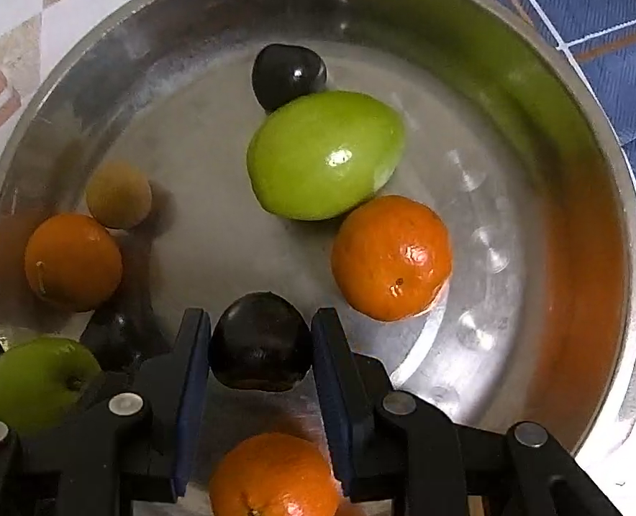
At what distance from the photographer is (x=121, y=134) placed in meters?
0.164

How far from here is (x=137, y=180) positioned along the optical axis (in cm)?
14.8

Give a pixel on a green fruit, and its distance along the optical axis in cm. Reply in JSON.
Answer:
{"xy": [325, 155], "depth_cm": 12.3}

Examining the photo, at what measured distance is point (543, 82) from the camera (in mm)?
125

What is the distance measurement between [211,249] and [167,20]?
93 mm

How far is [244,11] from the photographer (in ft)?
0.498

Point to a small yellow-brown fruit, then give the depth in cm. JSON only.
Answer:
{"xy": [119, 193], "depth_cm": 14.5}

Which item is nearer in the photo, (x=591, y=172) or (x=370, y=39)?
(x=591, y=172)

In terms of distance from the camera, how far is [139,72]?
157 mm

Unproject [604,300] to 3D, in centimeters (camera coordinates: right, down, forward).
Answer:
(9.0, 1.6, 11.7)

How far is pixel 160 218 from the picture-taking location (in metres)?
0.161

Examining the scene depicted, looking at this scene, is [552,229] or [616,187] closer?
[616,187]

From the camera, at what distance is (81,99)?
150mm

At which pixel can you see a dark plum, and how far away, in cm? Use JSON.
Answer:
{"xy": [288, 75], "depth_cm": 14.3}

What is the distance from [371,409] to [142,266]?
11.1cm

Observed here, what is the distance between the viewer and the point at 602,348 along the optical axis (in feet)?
0.372

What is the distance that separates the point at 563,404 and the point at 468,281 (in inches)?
2.14

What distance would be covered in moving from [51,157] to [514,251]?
17.9 cm

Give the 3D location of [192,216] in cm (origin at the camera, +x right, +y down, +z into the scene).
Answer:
(-4.7, -1.5, 16.0)

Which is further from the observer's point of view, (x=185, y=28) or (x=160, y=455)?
(x=185, y=28)
